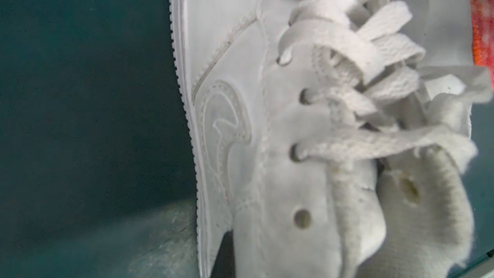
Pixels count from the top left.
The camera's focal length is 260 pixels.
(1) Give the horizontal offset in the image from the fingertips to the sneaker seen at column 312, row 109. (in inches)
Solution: Right 0.7in
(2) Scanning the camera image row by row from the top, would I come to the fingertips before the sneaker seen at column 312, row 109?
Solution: No
